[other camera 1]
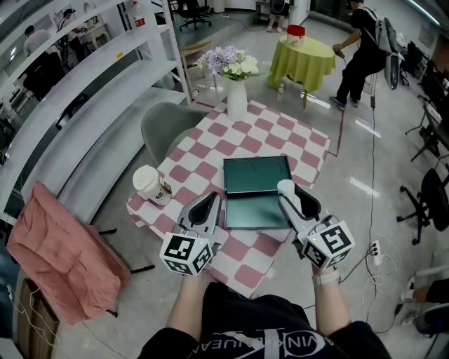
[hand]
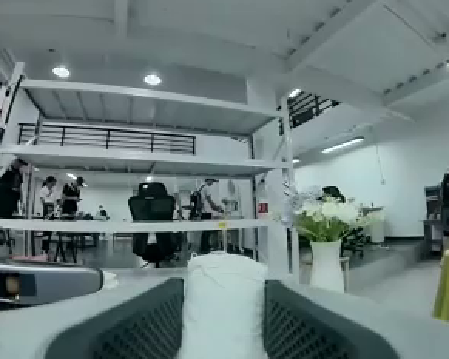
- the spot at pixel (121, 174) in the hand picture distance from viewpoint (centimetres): 190
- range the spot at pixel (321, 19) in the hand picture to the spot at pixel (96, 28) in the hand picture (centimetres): 227
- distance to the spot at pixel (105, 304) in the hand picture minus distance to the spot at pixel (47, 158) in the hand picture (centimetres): -119
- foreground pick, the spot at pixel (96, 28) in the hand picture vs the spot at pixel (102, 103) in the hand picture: spot at pixel (102, 103) in the hand picture
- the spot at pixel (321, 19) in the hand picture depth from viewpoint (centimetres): 195
